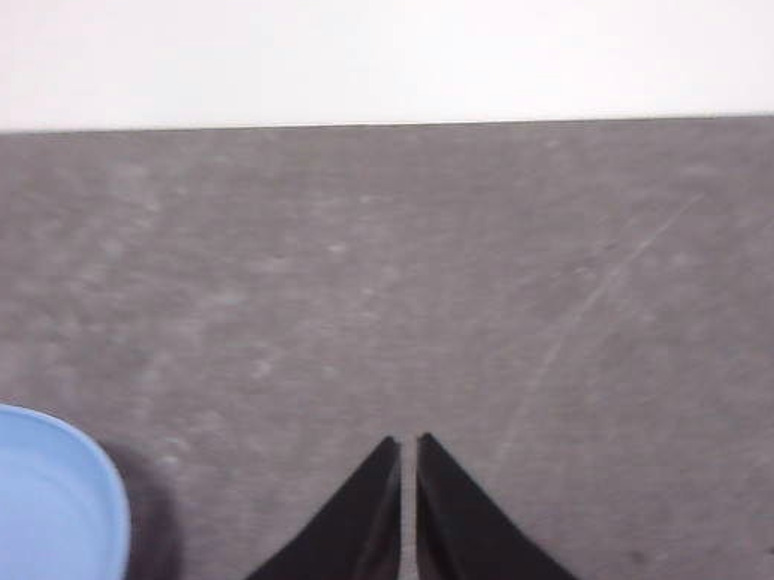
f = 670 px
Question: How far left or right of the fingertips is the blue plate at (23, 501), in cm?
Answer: Left: 15.5 cm

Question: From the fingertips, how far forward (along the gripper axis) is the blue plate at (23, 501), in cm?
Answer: Approx. 12.2 cm

